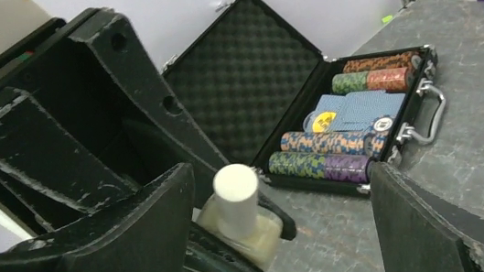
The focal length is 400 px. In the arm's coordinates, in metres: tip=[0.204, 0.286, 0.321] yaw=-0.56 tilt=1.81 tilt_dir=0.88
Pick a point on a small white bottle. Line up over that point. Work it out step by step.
Small white bottle: at (244, 224)
Going straight down, the gripper lands: below the picture
Error right in the picture ≈ -0.022 m
Error up in the picture ≈ -0.009 m (measured in the arm's xy plane; from this camera angle, the point appears above the landing spot)
Picture right, in the arm's axes = (cos(yaw), sin(yaw)) = (cos(-0.56), sin(-0.56)) = (0.847, -0.531)
Picture up, in the arm's axes = (-sin(yaw), cos(yaw)) = (0.531, 0.847)
Move = error right × picture right + error up × picture up = -0.022 × (0.847, -0.531) + (-0.009) × (0.531, 0.847) = (-0.023, 0.004) m
New position = tip + move = (0.204, 0.286) + (-0.023, 0.004) = (0.181, 0.290) m
Distance to move = √((-0.023)² + 0.004²) = 0.023 m
Lined up to begin with (within 0.02 m)? 0.023 ≥ 0.02, so no
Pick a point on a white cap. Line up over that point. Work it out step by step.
White cap: at (236, 181)
Going straight down, the gripper lands: below the picture
Error right in the picture ≈ -0.014 m
Error up in the picture ≈ -0.008 m (measured in the arm's xy plane; from this camera angle, the point appears above the landing spot)
Picture right, in the arm's axes = (cos(yaw), sin(yaw)) = (cos(-0.56), sin(-0.56)) = (0.847, -0.531)
Picture up, in the arm's axes = (-sin(yaw), cos(yaw)) = (0.531, 0.847)
Move = error right × picture right + error up × picture up = -0.014 × (0.847, -0.531) + (-0.008) × (0.531, 0.847) = (-0.016, 0.001) m
New position = tip + move = (0.204, 0.286) + (-0.016, 0.001) = (0.188, 0.287) m
Distance to move = √((-0.016)² + 0.001²) = 0.016 m
Lined up to begin with (within 0.02 m)? 0.016 < 0.02, so yes
